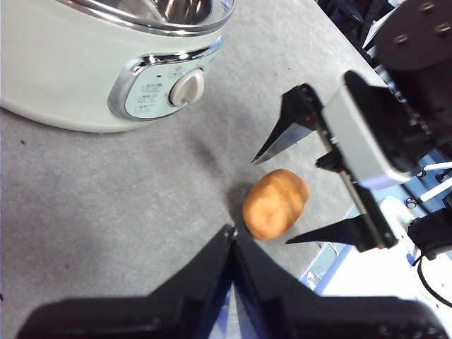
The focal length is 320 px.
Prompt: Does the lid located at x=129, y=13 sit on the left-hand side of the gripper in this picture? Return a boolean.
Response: True

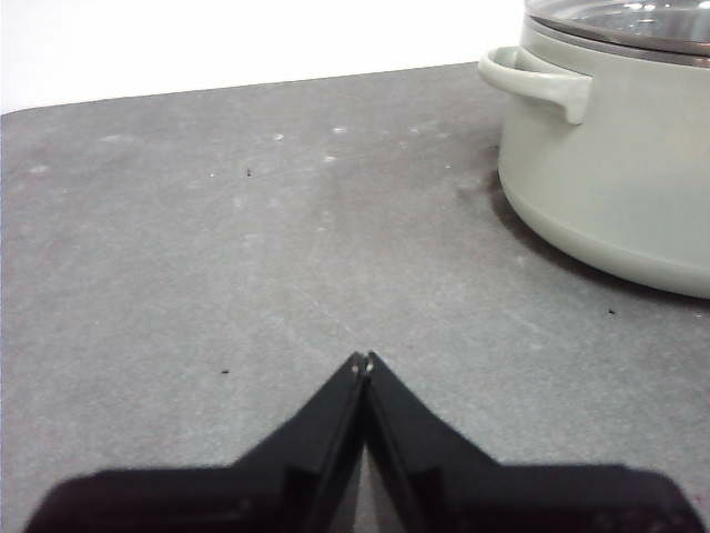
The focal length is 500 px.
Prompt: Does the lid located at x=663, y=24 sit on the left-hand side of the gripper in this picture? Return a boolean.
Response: False

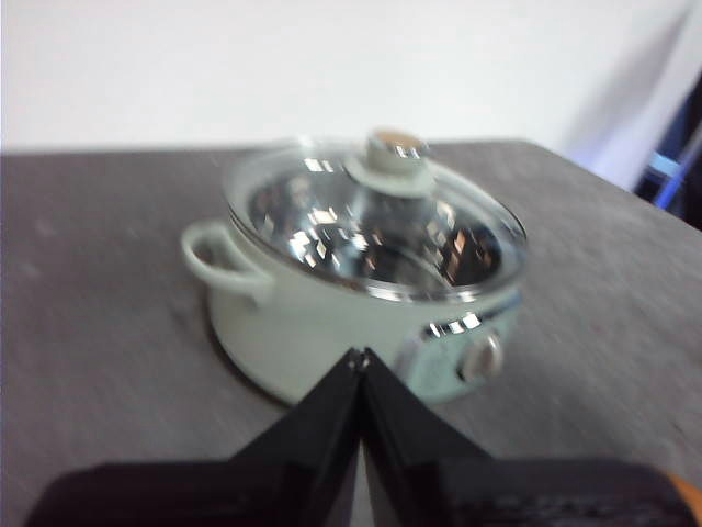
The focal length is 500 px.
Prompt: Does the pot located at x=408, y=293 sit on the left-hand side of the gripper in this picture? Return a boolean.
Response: False

